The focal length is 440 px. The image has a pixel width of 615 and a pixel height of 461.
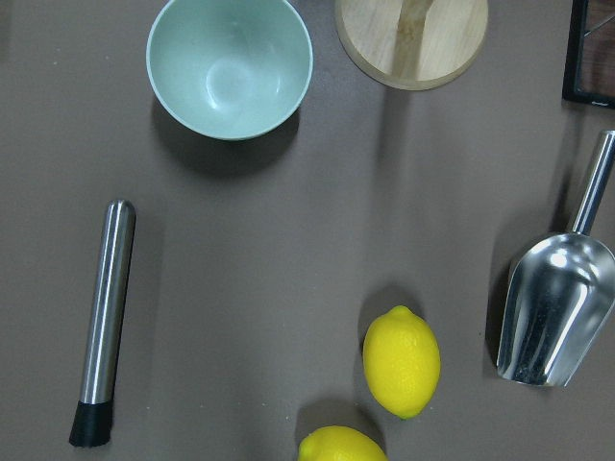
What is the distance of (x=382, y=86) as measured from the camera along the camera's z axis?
1.403 ft

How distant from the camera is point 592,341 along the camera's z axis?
1.317 ft

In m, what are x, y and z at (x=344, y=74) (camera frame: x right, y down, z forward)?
(0.034, -0.148, 0.425)

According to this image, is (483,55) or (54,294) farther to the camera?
(483,55)

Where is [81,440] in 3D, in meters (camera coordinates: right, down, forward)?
(-0.187, 0.174, 0.365)

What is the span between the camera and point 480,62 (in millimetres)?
436

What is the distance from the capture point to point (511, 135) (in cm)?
43.5

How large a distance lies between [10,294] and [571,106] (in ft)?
1.829

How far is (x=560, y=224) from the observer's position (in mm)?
434

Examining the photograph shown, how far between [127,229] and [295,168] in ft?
0.520

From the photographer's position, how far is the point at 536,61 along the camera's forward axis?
1.447 feet

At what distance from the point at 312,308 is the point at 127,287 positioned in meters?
0.167

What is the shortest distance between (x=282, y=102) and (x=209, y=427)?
296 millimetres

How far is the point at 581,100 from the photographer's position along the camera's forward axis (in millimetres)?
436

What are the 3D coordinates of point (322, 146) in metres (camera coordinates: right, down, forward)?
(0.013, -0.078, 0.420)

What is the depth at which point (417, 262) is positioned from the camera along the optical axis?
421 millimetres

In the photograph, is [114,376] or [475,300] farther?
[475,300]

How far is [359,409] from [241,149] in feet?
0.868

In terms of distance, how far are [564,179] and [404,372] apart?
0.836 ft

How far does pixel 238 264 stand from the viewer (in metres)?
0.408
